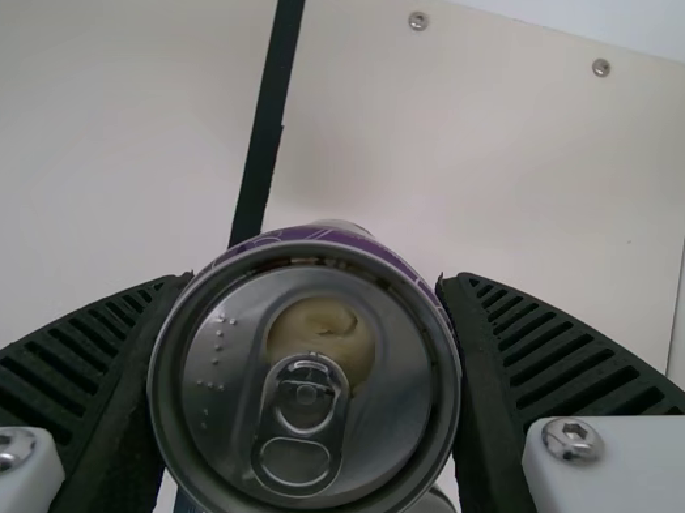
Seen from the camera, of the point at 226,21 and the point at 284,299 the further one is the point at 226,21.
The distance from the camera to the point at 673,163 is 370 mm.
Measured from the camera, the farther of the point at 367,367 and the point at 170,50 is the point at 170,50.
Looking at the point at 205,323 and the point at 149,276, the one further back is the point at 149,276.
